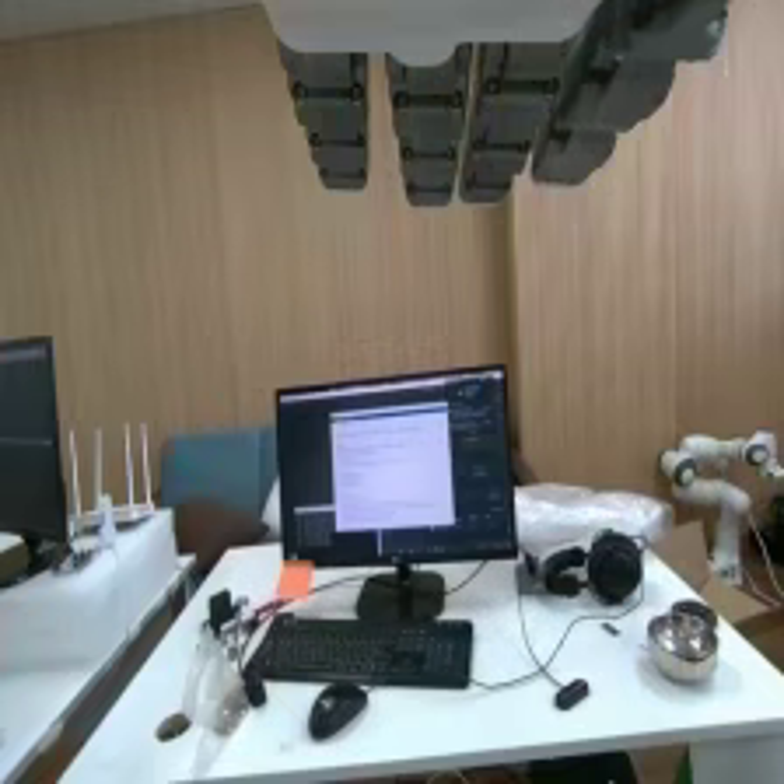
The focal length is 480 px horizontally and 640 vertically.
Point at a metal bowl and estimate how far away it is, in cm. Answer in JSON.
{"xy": [684, 645], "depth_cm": 82.9}
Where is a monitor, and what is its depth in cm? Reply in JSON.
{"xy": [397, 474], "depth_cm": 110.5}
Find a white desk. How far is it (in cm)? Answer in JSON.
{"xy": [523, 708], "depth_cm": 80.3}
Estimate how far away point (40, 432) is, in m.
1.066
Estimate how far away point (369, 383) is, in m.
1.124
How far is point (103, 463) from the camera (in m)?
2.885
